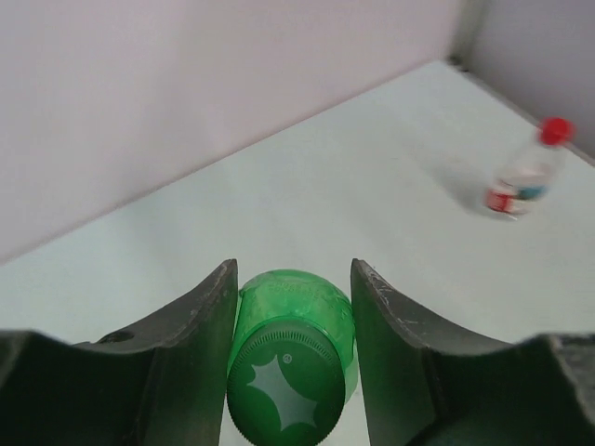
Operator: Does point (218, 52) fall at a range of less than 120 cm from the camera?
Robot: yes
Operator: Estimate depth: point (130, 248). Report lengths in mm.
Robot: About 584 mm from the camera.
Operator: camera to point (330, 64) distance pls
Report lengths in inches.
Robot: It's about 25.4 in away.
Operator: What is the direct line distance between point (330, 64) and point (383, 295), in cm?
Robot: That's roughly 62.1 cm.
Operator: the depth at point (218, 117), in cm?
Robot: The camera is 60.6 cm from point (218, 117).
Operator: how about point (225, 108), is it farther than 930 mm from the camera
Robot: no
